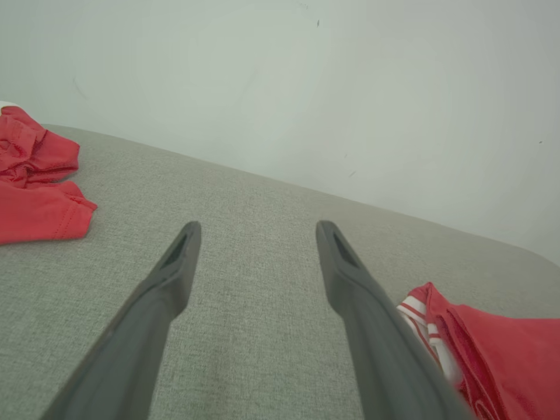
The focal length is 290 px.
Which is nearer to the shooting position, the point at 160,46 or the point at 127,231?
the point at 127,231

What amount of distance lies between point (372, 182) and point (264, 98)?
31.1cm

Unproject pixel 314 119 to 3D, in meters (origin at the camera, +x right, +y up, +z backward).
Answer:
(0.069, 0.187, -0.592)

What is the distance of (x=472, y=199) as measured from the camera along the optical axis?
0.722 metres

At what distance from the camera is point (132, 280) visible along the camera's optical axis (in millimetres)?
199

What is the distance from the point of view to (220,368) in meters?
0.172

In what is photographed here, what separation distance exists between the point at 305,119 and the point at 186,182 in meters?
0.332

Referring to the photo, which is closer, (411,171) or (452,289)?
(452,289)

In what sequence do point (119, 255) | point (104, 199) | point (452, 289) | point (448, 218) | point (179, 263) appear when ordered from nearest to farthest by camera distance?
point (179, 263), point (119, 255), point (104, 199), point (452, 289), point (448, 218)

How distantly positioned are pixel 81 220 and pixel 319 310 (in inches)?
8.34

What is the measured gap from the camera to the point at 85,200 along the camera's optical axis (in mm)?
244

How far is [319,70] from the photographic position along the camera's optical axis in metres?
0.551

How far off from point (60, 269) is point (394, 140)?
2.079ft

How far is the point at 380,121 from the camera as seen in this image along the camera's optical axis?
60.9 centimetres

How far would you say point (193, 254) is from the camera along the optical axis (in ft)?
0.305

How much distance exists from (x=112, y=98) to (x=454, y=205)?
815 mm

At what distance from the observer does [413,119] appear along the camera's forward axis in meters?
0.616

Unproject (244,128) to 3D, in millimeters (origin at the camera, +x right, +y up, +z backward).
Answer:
(-73, 170, -584)

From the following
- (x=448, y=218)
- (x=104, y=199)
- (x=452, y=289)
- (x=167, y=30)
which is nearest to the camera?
(x=104, y=199)

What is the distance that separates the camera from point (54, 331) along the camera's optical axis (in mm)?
155

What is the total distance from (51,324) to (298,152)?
536 mm

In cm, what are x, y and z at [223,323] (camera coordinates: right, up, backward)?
(-4.1, -8.3, -19.8)

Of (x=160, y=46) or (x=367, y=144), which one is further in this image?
(x=367, y=144)
